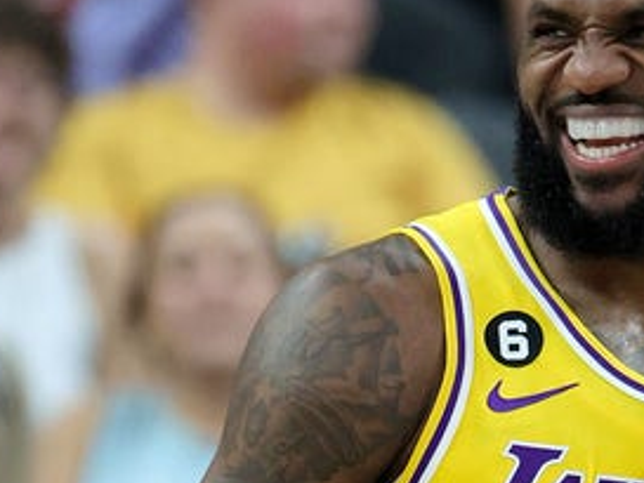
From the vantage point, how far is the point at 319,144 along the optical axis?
17193mm

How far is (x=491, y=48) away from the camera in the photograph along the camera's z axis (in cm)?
2018

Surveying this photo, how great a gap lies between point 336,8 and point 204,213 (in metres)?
1.47

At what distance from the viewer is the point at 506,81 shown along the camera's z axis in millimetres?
20380

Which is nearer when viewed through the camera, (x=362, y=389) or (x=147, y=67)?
(x=362, y=389)

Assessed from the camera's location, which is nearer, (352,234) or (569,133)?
(569,133)

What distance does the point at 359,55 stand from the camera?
19.9 meters

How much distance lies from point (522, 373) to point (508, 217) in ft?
1.53

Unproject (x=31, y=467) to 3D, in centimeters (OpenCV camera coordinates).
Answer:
(-73, 57, 1549)

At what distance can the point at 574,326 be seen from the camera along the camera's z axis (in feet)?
28.7

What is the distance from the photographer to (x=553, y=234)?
8.81m

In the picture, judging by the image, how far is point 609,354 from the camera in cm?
875

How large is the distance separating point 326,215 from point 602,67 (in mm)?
8501

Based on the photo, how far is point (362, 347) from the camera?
8479 mm

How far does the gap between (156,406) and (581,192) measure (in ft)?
23.3

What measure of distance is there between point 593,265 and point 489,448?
0.51m

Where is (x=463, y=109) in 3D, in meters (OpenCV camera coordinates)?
(0.44, -0.41, 19.06)

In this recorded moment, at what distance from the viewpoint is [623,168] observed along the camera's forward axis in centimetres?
862

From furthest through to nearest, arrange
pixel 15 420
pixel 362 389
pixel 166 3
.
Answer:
pixel 166 3 > pixel 15 420 > pixel 362 389

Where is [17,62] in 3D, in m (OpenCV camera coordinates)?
(-0.84, -0.49, 16.93)

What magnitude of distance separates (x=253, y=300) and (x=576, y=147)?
23.7 ft

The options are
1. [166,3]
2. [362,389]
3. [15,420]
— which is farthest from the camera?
[166,3]

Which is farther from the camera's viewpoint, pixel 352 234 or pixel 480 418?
pixel 352 234
